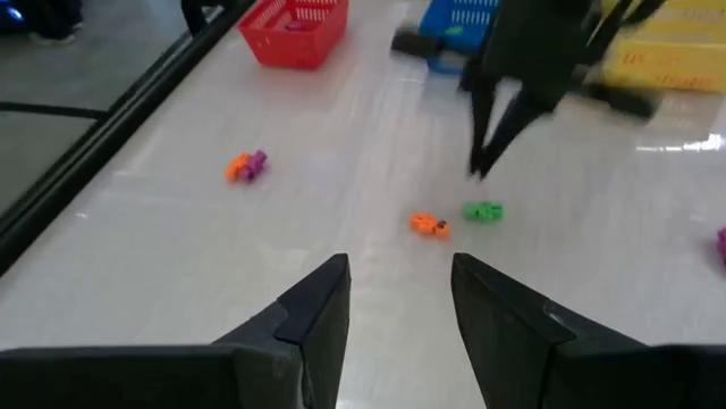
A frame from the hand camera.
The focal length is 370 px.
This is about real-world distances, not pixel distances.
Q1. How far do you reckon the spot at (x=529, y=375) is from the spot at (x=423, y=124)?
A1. 37.4 cm

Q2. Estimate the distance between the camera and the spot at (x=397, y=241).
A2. 32.3 cm

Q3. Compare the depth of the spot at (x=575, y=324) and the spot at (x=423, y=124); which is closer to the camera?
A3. The spot at (x=575, y=324)

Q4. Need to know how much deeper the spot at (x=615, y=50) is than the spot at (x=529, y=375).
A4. 33.5 cm

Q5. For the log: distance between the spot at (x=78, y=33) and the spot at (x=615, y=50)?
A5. 350.2 cm

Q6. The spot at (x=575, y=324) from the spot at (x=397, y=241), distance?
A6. 25.9 cm

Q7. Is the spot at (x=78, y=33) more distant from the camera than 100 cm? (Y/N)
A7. Y

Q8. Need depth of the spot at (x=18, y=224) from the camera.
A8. 34.3 cm

